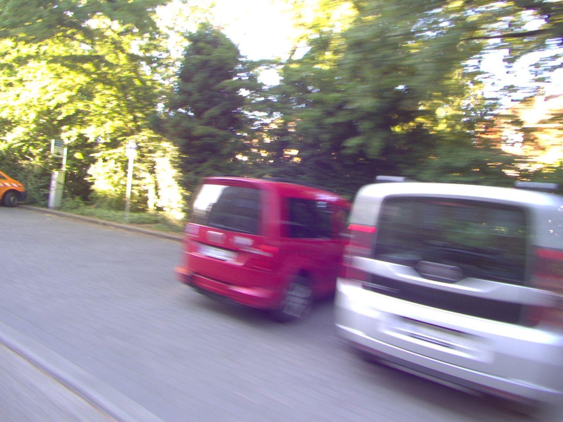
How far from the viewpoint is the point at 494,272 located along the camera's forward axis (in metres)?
2.85

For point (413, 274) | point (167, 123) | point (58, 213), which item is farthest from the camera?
point (58, 213)

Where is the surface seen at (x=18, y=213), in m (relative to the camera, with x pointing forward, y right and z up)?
(14.16, -10.34, -0.13)

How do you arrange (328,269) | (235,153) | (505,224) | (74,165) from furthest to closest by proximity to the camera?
(74,165) → (235,153) → (328,269) → (505,224)

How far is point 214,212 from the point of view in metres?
4.59

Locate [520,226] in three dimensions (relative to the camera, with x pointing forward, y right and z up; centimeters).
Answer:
(254, 180, -11)

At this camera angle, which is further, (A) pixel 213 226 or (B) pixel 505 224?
(A) pixel 213 226

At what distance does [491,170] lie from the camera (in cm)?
735

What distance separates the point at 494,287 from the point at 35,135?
19945 millimetres

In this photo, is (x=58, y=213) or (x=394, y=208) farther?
(x=58, y=213)

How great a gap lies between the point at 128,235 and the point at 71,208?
658cm

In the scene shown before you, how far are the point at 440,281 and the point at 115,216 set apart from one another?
13.8m

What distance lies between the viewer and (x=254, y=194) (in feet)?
14.3

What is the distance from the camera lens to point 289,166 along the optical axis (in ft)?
33.7

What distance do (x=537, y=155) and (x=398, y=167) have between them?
2.95 m

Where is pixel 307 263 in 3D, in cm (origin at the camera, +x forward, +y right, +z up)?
(462, 34, -68)

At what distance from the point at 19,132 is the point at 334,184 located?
15.3 m

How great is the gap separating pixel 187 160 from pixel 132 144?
124 inches

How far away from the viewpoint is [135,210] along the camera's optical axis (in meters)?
16.5

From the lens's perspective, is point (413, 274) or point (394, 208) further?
point (394, 208)

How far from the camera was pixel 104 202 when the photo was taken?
634 inches

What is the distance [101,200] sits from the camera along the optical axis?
1596 centimetres

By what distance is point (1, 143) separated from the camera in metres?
17.1
